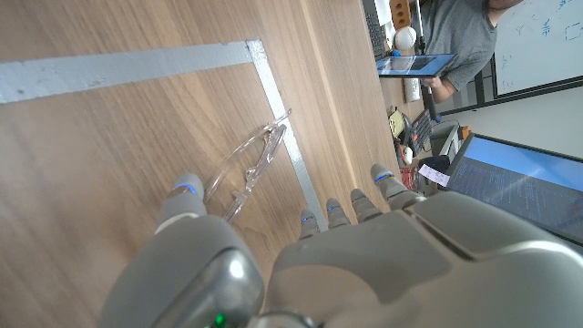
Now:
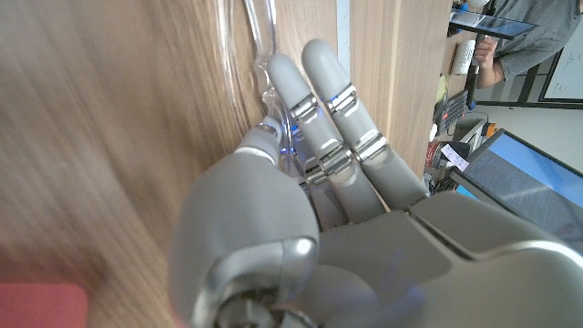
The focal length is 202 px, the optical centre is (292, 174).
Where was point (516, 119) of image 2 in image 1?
[482, 119]
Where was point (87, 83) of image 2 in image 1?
[67, 257]
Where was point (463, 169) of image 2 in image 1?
[445, 183]
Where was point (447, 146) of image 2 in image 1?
[424, 166]
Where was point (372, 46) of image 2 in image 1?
[315, 125]
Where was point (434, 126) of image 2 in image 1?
[408, 149]
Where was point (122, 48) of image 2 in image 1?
[95, 218]
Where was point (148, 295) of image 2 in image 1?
out of view
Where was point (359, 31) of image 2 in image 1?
[299, 119]
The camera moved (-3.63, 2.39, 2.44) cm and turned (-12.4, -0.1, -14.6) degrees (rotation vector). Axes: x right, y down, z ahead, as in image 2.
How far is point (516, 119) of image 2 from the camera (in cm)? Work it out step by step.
Same point in image 1: (482, 119)
Lens distortion: small
Corrected for the turn = (482, 119) rotated by (12.4, 0.1, 14.6) degrees = (508, 124)
Parallax in x = 508 − 516 = -8 px, too small to triangulate
Estimated depth ≈ 147.1 cm
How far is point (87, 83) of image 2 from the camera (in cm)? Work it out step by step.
Same point in image 1: (67, 257)
Lens distortion: small, but non-square pixels can throw off triangulation
Estimated depth ≈ 9.6 cm
